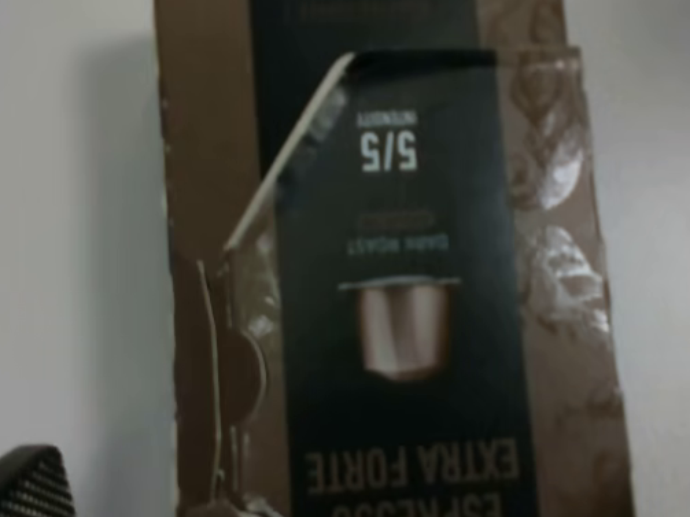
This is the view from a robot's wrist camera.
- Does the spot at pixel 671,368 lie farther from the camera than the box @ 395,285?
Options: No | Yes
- Yes
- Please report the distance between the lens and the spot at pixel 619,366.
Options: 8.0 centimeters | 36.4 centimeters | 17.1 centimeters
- 17.1 centimeters
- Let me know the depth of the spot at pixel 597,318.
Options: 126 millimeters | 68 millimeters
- 126 millimeters
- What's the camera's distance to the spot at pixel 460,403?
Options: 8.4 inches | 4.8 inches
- 4.8 inches
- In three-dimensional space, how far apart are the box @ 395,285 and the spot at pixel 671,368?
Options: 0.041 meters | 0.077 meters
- 0.077 meters
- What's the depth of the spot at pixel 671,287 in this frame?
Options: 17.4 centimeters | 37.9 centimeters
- 17.4 centimeters
